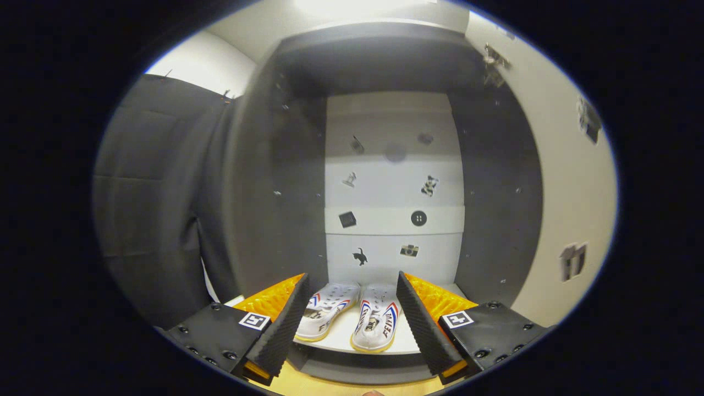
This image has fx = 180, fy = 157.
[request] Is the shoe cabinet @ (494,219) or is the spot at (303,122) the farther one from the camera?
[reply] The spot at (303,122).
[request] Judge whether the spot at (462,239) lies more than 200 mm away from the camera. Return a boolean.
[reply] True
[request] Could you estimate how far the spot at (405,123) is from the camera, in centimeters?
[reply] 39 cm.
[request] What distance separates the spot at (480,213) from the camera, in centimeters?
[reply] 29 cm.
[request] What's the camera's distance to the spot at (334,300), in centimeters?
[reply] 29 cm.
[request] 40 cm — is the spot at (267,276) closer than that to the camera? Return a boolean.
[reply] True
